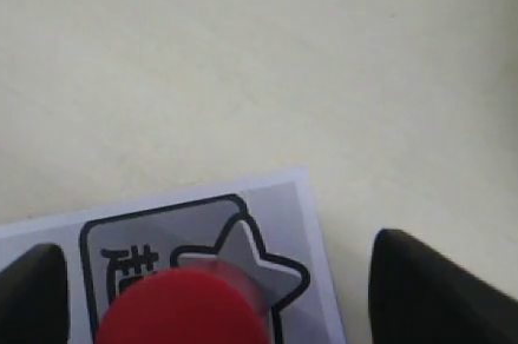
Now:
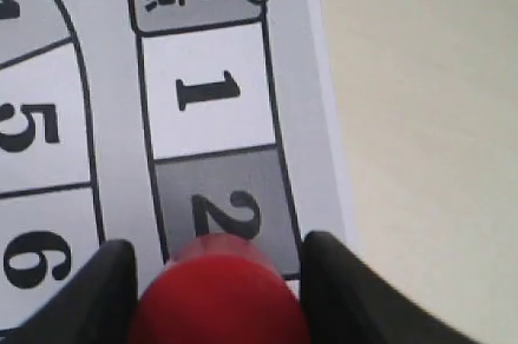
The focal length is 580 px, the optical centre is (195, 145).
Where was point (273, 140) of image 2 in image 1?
out of view
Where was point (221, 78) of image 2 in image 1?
out of view
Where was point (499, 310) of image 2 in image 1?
out of view
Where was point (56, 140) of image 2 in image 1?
out of view
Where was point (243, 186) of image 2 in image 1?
out of view
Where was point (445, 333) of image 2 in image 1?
on the gripper
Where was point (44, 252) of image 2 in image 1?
out of view
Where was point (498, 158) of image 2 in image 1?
out of view
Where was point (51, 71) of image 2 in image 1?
out of view
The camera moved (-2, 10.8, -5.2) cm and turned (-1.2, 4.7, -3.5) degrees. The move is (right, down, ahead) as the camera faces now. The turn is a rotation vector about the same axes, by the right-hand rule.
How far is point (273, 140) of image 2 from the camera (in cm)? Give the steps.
Same point in image 1: out of view, so can't triangulate
Estimated depth: about 20.5 cm
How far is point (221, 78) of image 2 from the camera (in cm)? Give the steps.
Same point in image 1: out of view, so can't triangulate
Estimated depth: about 20.9 cm
